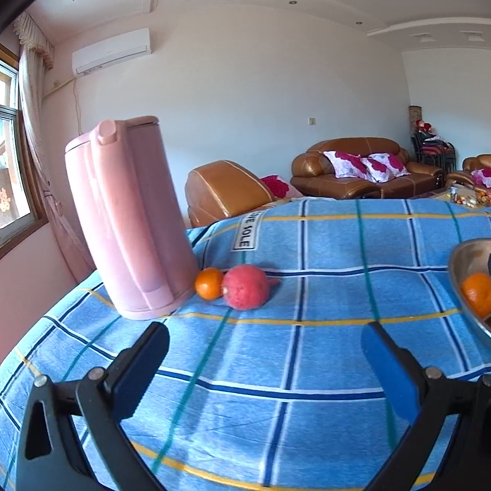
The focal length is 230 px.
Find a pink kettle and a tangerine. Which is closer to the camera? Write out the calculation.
Pink kettle: pixel (127, 219), depth ≈ 15.2 cm
Tangerine: pixel (209, 283), depth ≈ 26.1 cm
Compare the depths: 15.2 < 26.1
Answer: pink kettle
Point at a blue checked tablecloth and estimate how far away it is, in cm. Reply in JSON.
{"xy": [309, 359], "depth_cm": 17.9}
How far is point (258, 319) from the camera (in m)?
0.231
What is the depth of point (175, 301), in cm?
26.5
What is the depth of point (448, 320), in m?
0.172
